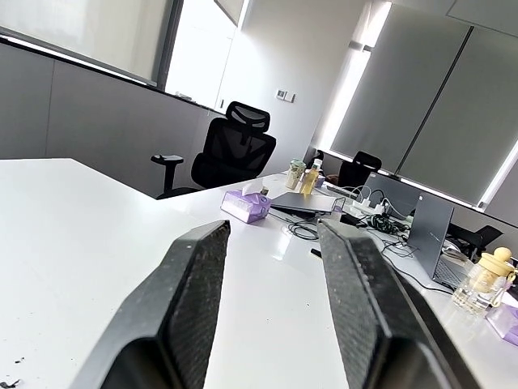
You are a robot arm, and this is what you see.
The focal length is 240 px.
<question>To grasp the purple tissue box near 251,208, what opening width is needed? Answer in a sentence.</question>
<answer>The physical width of the purple tissue box near 251,208 comes out to 73 millimeters.</answer>
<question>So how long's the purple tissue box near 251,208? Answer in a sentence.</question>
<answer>The longest side of the purple tissue box near 251,208 is approximately 134 millimeters.</answer>
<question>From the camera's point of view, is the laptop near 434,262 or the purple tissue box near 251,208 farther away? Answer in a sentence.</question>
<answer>Of the purple tissue box near 251,208 and the laptop near 434,262, the one with the larger depth is the laptop.</answer>
